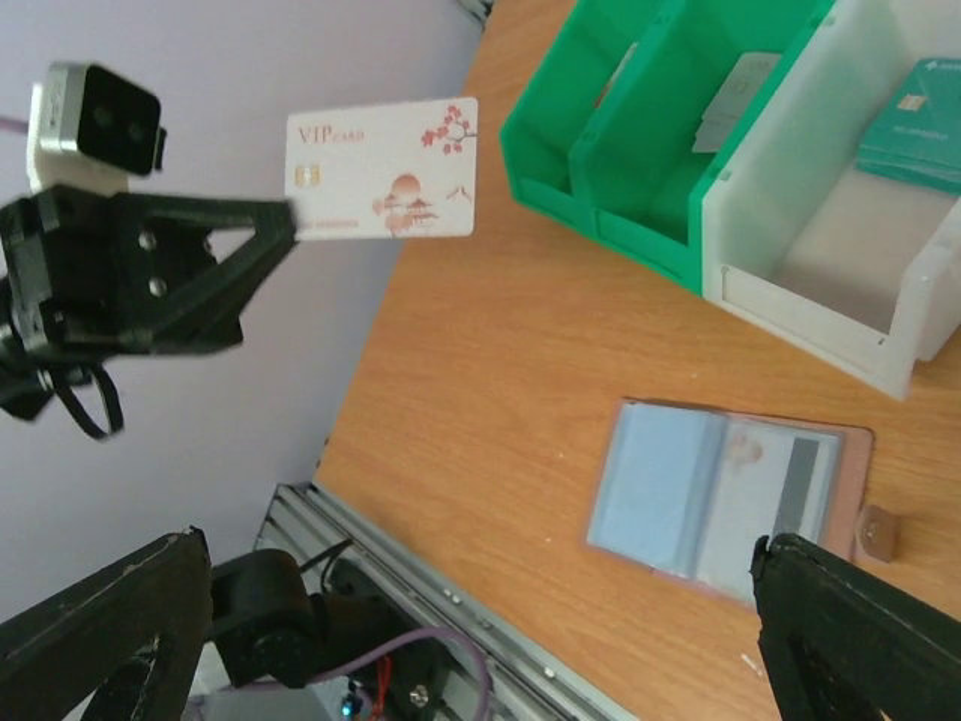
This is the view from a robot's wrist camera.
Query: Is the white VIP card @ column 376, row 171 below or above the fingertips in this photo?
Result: above
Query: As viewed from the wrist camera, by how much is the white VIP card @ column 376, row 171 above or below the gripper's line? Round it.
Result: 4 cm up
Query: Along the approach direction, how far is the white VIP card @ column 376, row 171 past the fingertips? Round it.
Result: approximately 17 cm
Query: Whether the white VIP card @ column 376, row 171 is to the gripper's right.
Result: no
